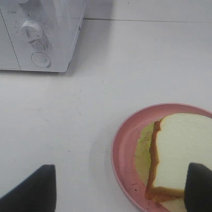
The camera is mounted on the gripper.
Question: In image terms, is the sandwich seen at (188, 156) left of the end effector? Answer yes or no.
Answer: no

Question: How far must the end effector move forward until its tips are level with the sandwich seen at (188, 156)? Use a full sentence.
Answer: The fingertips would draw level with the sandwich seen at (188, 156) after a forward move of 210 mm.

